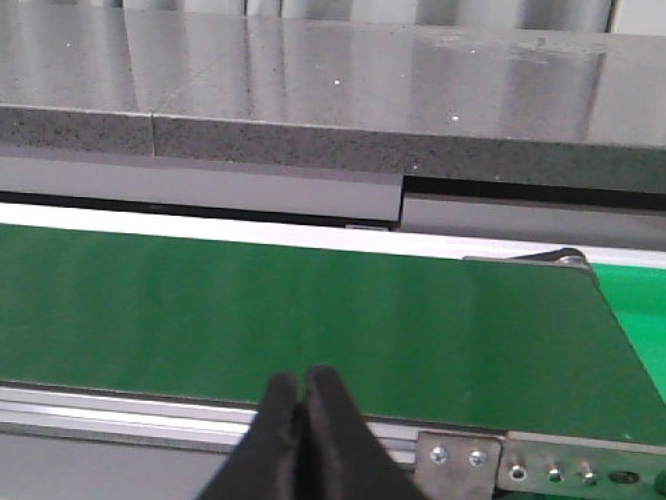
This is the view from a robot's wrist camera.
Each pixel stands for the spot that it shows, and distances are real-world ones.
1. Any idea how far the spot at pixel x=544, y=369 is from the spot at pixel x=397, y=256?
approx. 120 mm
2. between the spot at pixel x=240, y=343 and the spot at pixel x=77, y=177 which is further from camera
the spot at pixel x=77, y=177
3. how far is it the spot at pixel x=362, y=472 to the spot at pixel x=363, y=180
approx. 513 mm
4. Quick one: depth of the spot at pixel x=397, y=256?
approx. 407 mm
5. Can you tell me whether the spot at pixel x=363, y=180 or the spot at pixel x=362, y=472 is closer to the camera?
the spot at pixel x=362, y=472
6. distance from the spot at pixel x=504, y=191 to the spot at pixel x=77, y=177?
approx. 390 mm
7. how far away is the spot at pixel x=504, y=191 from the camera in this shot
approx. 595 mm
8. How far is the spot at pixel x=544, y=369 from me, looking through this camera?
approx. 317 mm
